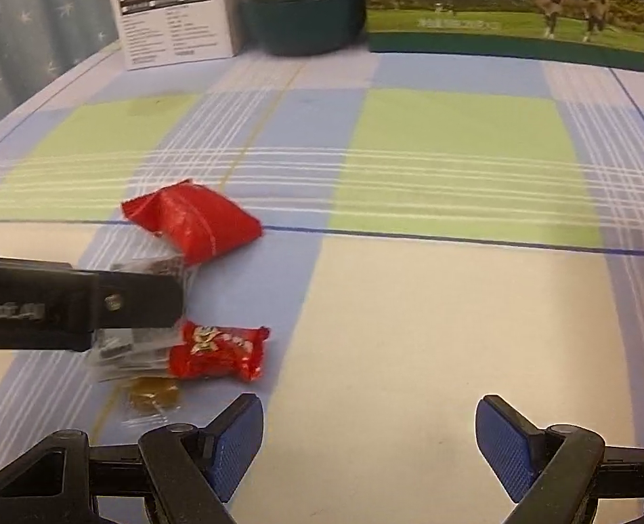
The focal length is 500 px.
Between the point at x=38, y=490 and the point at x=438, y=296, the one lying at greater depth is the point at x=438, y=296.
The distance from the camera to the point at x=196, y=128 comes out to 0.380m.
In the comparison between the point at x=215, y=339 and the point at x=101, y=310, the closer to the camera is the point at x=101, y=310.
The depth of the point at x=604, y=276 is 0.220m.
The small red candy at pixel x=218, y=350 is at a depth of 0.198m.
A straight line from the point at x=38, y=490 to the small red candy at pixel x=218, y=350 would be 0.126m long.
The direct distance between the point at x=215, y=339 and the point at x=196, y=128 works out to 0.231m.
